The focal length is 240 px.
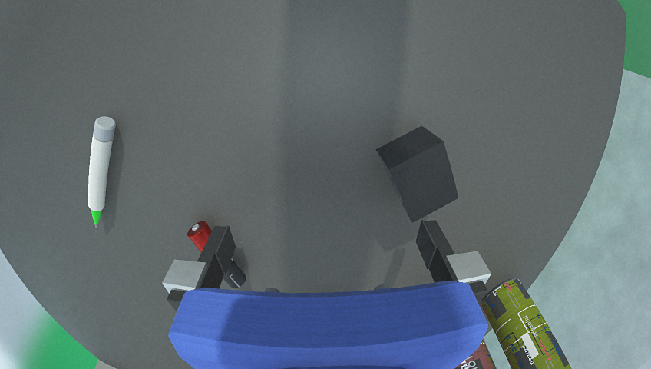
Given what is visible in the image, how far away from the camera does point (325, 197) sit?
132mm

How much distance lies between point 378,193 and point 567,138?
6.50 inches

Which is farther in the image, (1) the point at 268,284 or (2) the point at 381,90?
(1) the point at 268,284

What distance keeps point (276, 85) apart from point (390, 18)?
0.060m

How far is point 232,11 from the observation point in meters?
0.083

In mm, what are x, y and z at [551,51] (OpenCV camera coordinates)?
(144, -85, 90)

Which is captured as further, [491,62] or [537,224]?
[537,224]

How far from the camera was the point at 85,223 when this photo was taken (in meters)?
0.133

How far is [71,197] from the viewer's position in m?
0.121

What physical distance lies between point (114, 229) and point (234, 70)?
156mm

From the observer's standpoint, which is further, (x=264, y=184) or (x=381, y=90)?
(x=264, y=184)

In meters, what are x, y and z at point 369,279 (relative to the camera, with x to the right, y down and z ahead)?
(0.033, 0.070, 0.169)

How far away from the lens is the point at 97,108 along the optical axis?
0.094 meters

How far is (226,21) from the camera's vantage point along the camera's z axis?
85mm

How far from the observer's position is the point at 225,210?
5.22 inches

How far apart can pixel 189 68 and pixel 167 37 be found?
21 millimetres

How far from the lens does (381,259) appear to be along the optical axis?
159 millimetres
